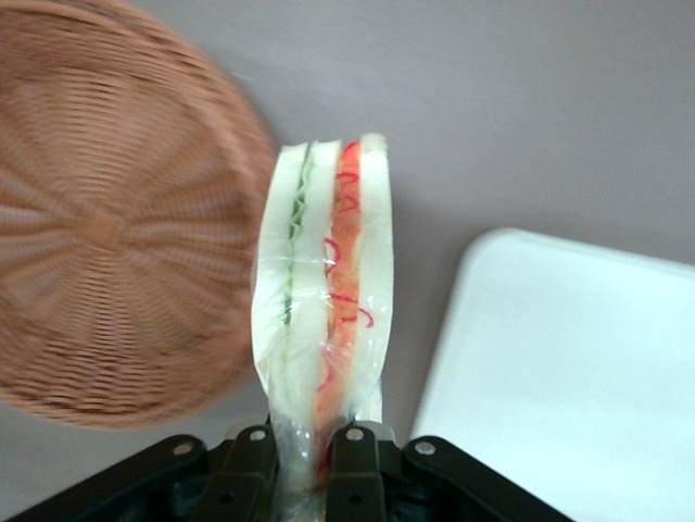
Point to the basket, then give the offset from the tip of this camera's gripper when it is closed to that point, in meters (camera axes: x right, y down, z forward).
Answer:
[103, 218], offset (-0.172, -0.089, 0.148)

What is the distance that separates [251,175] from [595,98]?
242 mm

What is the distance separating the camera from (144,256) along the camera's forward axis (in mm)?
319

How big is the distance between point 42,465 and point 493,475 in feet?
1.508

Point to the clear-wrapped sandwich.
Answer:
[324,306]

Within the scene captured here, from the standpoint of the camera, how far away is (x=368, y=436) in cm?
11.6

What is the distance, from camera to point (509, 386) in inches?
13.95

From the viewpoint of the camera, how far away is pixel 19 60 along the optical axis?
270mm

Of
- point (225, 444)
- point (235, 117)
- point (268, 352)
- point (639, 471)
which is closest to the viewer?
point (225, 444)

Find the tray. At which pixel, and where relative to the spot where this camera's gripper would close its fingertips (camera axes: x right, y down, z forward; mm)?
(565, 371), offset (191, 34, 185)

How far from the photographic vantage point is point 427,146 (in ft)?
0.994

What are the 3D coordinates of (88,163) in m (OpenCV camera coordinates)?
(-0.188, -0.074, 0.301)

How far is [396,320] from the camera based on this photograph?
13.46 inches

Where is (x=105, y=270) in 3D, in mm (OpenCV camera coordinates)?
(-189, 3, 324)

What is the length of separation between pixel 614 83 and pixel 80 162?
0.378 meters

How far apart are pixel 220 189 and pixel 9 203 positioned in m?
0.161

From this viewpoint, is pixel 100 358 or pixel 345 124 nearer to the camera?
pixel 345 124

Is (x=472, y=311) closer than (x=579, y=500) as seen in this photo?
Yes

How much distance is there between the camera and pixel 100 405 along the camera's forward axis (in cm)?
32.1

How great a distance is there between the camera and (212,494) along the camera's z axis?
0.284 ft
